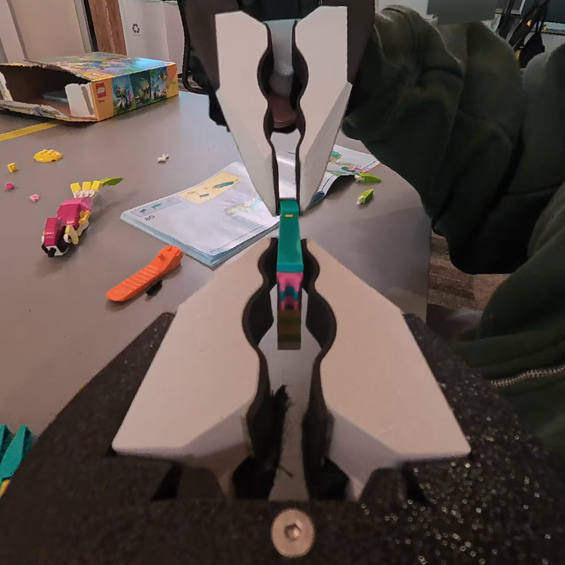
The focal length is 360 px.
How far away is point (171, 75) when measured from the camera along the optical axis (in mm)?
757

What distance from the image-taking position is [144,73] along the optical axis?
680mm

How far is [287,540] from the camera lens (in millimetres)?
53

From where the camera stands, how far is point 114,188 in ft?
1.383

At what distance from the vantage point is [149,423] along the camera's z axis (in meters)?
0.069

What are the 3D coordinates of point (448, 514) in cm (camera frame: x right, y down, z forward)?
(2.5, 3.5, 5.5)

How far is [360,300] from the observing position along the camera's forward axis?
100mm

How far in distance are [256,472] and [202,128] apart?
0.584 meters

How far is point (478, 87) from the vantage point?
0.284 metres

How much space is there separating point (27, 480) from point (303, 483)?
0.148 m

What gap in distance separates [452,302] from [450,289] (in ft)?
0.251

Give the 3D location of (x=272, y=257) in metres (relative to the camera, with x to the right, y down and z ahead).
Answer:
(-0.003, -0.009, 0.125)

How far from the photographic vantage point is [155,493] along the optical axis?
0.058 meters

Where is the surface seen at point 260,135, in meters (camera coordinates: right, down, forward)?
(-0.010, -0.066, 0.163)

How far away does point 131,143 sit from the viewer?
544 millimetres
